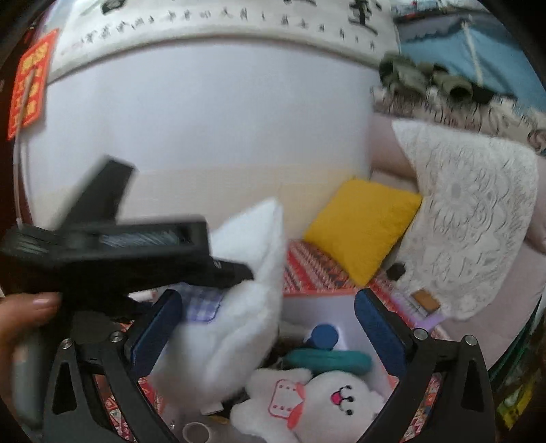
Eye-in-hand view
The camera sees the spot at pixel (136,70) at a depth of 54 cm.
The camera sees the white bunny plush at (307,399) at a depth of 30 cm.
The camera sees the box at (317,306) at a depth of 50 cm.
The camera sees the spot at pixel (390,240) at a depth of 72 cm.
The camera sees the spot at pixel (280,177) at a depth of 87 cm.
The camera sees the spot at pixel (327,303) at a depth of 50 cm.
